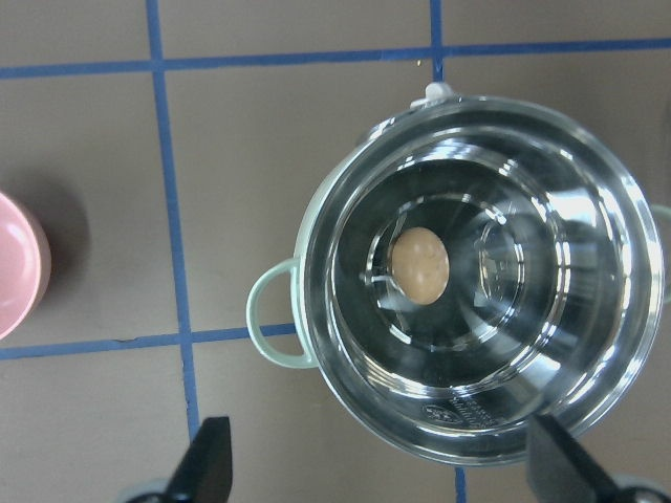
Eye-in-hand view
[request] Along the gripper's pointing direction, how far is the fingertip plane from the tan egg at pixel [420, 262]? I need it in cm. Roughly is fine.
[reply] 23
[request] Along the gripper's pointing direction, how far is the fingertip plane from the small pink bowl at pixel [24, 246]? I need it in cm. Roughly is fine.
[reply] 24
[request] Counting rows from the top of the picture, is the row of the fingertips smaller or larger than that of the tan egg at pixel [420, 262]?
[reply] larger
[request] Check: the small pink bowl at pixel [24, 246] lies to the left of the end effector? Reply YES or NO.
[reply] YES
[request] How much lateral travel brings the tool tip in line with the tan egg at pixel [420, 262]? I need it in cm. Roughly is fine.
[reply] 5 to the right
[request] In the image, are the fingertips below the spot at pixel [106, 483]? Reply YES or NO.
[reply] NO
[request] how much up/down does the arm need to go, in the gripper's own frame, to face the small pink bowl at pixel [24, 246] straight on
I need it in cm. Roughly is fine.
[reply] 4 up
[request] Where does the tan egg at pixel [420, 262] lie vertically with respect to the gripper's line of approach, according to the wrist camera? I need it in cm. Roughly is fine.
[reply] 3 up
